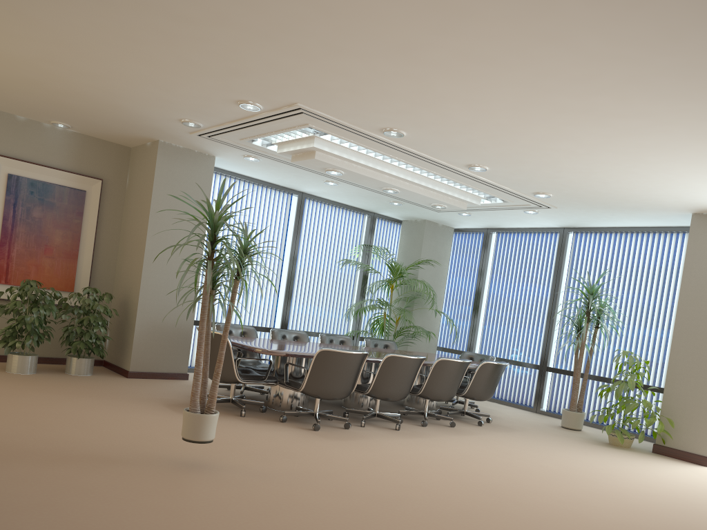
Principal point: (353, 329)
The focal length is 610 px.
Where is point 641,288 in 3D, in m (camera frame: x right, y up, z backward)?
(4.24, 0.61, -8.98)

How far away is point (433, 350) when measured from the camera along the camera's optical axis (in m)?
11.5

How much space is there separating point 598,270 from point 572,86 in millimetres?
5669

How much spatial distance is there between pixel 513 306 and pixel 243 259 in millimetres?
7180

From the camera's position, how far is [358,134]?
6.13 metres

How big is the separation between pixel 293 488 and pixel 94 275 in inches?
213

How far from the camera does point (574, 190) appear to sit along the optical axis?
7.28 metres

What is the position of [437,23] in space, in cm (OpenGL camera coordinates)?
(50, 183, -364)

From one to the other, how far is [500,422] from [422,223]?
4.20 metres

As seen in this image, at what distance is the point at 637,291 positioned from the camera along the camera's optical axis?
8955 mm

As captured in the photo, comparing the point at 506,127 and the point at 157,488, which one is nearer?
the point at 157,488

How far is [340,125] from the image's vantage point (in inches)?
234

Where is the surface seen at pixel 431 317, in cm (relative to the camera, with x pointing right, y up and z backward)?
(145, 22, -1136)

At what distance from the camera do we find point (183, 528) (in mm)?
3234

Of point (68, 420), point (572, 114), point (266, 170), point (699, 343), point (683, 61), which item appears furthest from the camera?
point (266, 170)

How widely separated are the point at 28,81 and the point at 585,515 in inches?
251

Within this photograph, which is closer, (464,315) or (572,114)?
(572,114)

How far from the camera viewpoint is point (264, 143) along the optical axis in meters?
7.19

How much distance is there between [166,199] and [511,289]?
234 inches

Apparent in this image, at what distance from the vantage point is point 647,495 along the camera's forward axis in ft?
17.7

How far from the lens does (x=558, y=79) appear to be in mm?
4195

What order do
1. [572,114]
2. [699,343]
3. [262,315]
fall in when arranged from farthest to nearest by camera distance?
[262,315] > [699,343] > [572,114]

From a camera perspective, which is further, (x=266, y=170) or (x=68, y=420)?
(x=266, y=170)
